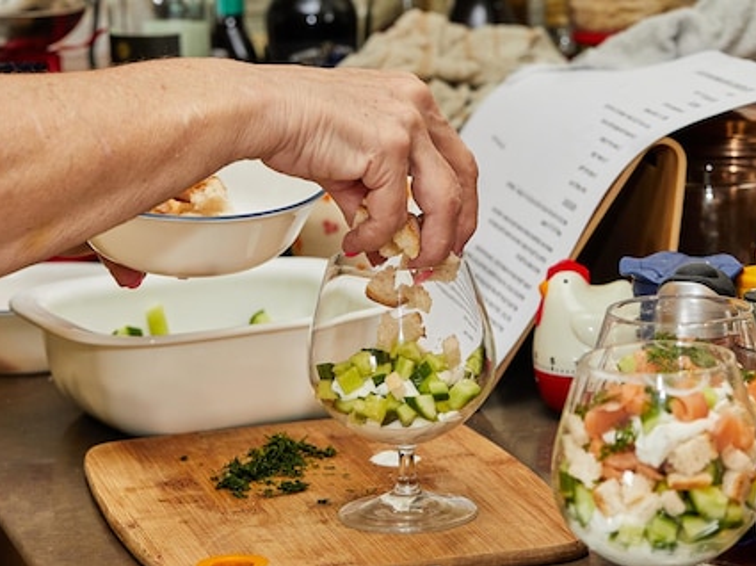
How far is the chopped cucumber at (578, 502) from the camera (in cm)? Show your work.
Edge pixels: (575, 478), (583, 525)
Actual size ≈ 2.4 cm
Size in pixels = √((583 - 575)² + (525 - 478)²) = 48 px
Focal length ≈ 2580 px
Distance = focal length · actual size / size in pixels = 2580 · 2.4 / 48 = 129.0 cm
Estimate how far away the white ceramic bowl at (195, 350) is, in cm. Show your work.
Edge pixels: (12, 308), (321, 283)
Actual size ≈ 20.2 cm
Size in pixels = √((321 - 12)² + (308 - 283)²) = 310 px
Distance = focal length · actual size / size in pixels = 2580 · 20.2 / 310 = 168.1 cm
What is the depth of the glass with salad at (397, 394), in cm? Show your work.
Edge pixels: (395, 259), (395, 533)
Actual size ≈ 15.8 cm
Size in pixels = 533 - 259 = 274 px
Distance = focal length · actual size / size in pixels = 2580 · 15.8 / 274 = 148.8 cm
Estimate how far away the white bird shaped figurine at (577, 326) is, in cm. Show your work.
Edge pixels: (625, 279), (546, 405)
Actual size ≈ 9.7 cm
Size in pixels = √((625 - 546)² + (405 - 279)²) = 149 px
Distance = focal length · actual size / size in pixels = 2580 · 9.7 / 149 = 168.0 cm
